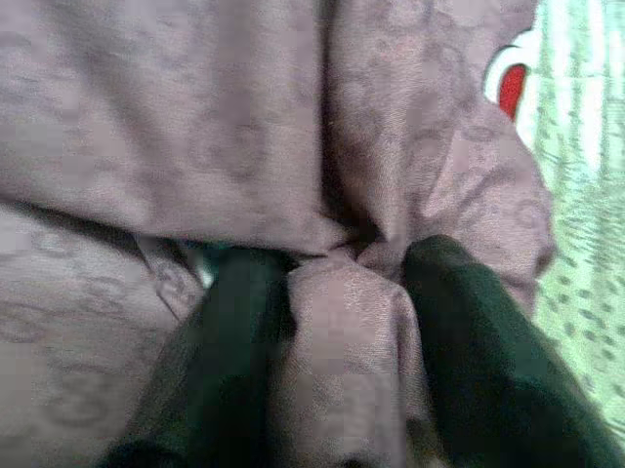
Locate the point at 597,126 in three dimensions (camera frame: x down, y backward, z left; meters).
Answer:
(-0.075, -0.285, -0.203)

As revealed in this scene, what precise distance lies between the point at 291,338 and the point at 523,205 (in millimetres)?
81

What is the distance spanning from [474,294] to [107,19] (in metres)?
0.074

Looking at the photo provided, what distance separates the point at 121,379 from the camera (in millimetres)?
74

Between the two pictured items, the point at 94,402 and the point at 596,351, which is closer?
the point at 94,402

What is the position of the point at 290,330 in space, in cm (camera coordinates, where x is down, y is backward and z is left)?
(1.7, -6.8, 0.4)

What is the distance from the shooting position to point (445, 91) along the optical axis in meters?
0.091

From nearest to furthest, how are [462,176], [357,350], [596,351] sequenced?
[357,350]
[462,176]
[596,351]

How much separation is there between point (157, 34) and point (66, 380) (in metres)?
0.060

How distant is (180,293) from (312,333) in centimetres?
3.3

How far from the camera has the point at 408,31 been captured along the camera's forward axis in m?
0.076

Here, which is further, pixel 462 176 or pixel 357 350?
pixel 462 176

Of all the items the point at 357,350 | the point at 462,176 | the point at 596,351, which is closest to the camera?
the point at 357,350

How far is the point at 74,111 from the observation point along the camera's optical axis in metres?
0.065

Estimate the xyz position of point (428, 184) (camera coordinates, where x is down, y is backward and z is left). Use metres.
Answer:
(-0.011, -0.092, -0.027)

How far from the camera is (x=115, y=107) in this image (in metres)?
0.066

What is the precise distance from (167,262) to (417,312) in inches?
2.00

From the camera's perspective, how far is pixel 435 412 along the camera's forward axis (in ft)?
0.216

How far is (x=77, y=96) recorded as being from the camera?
6.4cm

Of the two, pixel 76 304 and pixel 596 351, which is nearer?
pixel 76 304

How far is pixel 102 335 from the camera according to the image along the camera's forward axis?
7.5 centimetres

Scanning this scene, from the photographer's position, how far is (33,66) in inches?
2.43
